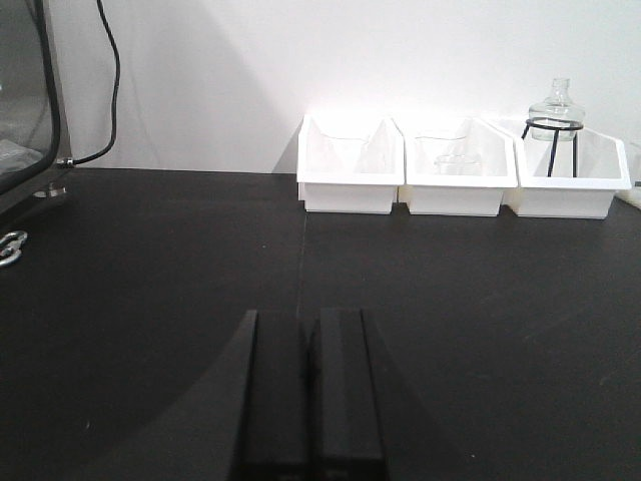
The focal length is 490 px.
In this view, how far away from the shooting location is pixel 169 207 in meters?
0.75

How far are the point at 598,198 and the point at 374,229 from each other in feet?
1.08

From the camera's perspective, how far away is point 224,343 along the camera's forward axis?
435 millimetres

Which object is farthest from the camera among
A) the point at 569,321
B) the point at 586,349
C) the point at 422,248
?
the point at 422,248

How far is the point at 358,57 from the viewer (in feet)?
2.82

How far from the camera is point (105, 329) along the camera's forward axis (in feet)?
1.48

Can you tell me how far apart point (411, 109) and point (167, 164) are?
0.46 metres

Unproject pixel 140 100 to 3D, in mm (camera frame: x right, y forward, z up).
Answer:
(-307, 899, 209)

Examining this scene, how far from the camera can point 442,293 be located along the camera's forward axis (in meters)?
0.53

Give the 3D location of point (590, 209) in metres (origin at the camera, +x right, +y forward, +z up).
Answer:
(0.405, 0.728, 0.010)

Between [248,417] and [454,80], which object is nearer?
[248,417]

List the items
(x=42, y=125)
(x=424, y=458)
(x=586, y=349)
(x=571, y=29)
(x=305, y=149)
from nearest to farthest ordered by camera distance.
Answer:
(x=424, y=458), (x=586, y=349), (x=305, y=149), (x=42, y=125), (x=571, y=29)

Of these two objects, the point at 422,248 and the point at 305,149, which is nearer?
the point at 422,248

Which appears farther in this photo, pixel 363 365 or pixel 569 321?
pixel 569 321

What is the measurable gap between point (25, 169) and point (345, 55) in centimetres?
52.9

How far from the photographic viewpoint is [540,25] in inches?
32.69

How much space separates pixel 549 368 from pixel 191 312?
1.055ft

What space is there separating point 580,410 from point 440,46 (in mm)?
645

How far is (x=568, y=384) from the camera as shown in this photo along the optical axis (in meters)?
0.40

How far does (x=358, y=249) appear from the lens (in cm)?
62.3

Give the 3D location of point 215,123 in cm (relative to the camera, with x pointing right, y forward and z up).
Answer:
(-17.5, 91.1, 17.1)

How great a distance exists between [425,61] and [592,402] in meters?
0.63

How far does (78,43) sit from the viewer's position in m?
0.86
